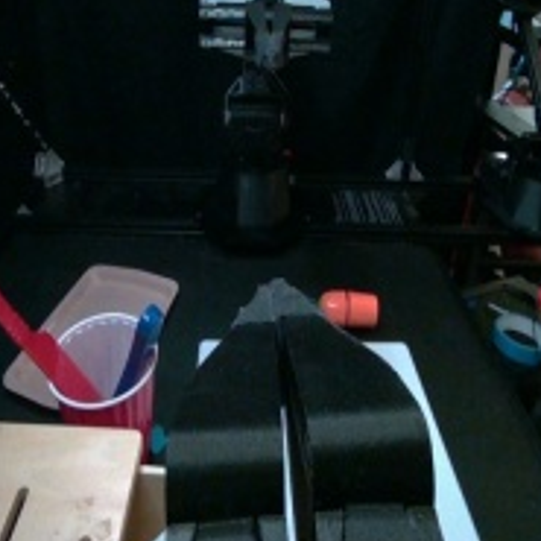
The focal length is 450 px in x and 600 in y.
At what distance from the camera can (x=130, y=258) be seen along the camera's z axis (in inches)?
28.00

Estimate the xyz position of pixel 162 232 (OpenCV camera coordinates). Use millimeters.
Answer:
(-185, -49, 761)

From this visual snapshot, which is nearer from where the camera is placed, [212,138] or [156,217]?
[156,217]

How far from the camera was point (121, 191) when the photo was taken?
0.855 meters

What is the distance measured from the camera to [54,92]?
0.840m

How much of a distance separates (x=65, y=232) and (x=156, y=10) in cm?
35.3

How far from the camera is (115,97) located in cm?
87.8

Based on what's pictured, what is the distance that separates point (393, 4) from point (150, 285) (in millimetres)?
582

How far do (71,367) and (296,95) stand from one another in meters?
0.620

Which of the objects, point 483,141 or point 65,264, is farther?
point 483,141

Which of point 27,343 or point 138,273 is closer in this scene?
point 27,343

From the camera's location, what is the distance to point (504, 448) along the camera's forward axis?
19.97 inches

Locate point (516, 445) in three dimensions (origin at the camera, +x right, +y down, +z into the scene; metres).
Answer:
(0.270, 0.144, 0.511)

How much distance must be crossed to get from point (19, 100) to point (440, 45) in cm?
78.2

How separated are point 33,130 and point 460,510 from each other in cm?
80.6

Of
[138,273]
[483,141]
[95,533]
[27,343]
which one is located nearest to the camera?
[95,533]

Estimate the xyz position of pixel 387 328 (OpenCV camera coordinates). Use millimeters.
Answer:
(160, 60, 630)

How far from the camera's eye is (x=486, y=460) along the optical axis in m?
0.497

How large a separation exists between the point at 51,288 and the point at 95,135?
1.115 feet

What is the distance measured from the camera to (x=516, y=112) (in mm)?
1109

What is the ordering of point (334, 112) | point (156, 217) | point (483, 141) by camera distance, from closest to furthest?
point (156, 217)
point (334, 112)
point (483, 141)

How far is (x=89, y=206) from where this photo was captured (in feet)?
2.672

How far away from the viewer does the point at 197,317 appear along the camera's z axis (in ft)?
2.057
